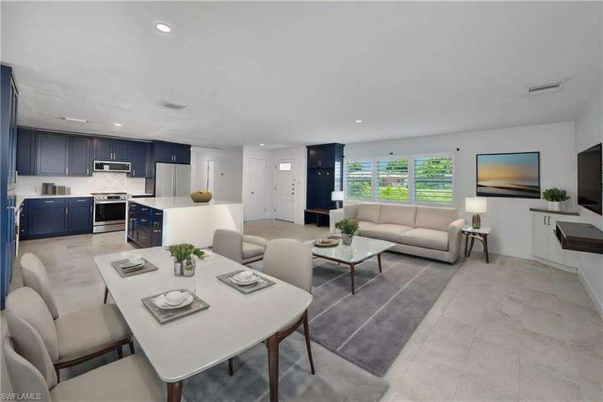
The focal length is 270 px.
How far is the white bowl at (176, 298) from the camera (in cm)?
145.2
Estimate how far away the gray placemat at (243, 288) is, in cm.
175.9
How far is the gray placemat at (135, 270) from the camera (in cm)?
203.9
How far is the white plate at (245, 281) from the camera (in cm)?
176.5
